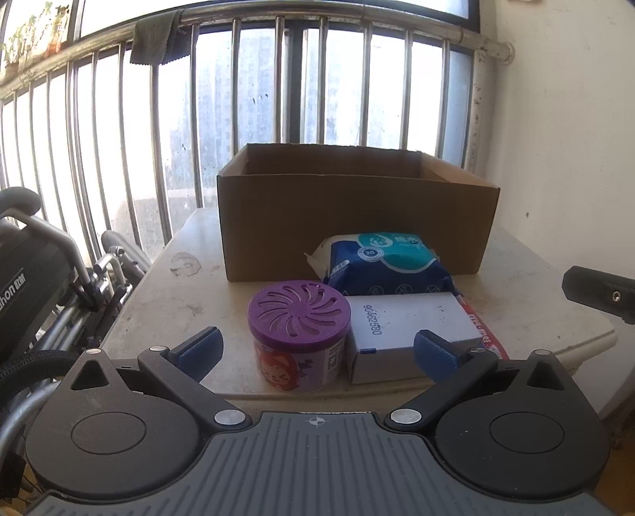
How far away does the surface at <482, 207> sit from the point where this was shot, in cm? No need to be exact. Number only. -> 28
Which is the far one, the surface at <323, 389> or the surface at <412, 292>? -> surface at <412, 292>
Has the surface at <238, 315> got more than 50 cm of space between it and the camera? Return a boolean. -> false
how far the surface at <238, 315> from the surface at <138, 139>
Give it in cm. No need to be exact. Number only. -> 76
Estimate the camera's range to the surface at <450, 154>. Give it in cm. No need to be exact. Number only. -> 82
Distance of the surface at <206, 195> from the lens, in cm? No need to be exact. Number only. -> 80
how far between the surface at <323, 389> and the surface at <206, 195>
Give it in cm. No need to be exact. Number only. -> 75
